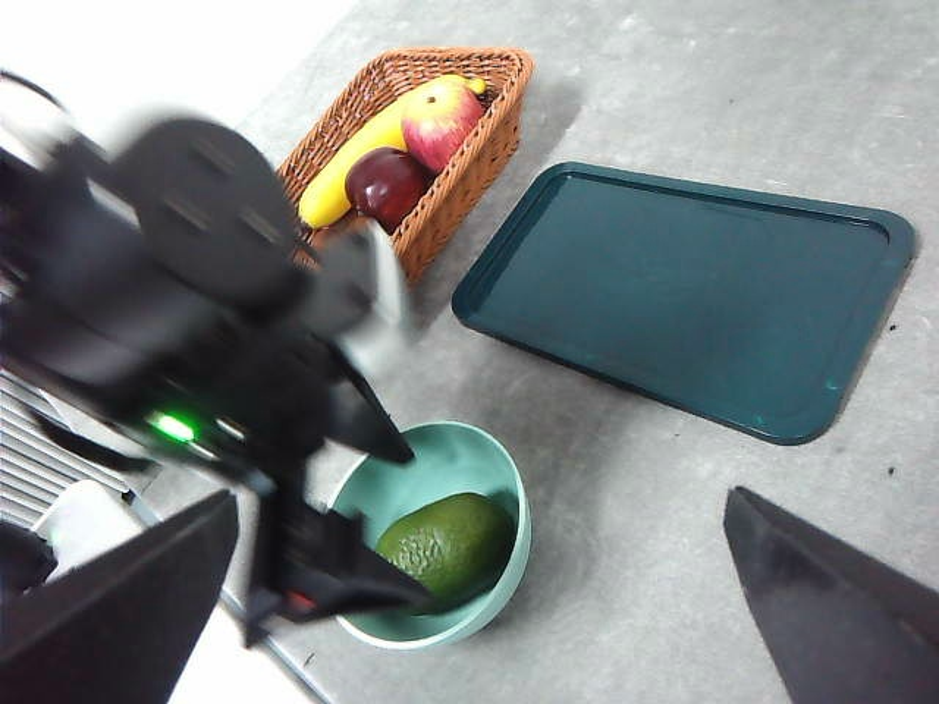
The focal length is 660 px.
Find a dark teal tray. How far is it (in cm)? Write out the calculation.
Pixel: (690, 294)
Edge pixels: (512, 210), (874, 343)
Apparent size = sqrt((874 - 512)**2 + (343 - 210)**2) = 386 px
True size ~ 27.0 cm
Distance from the camera = focal length * true size / apparent size = 660 * 27.0 / 386 = 46.2 cm
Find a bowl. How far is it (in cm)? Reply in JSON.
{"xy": [499, 492], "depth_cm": 38.1}
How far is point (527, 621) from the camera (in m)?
0.351
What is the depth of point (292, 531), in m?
0.244
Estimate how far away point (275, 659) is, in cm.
39.7
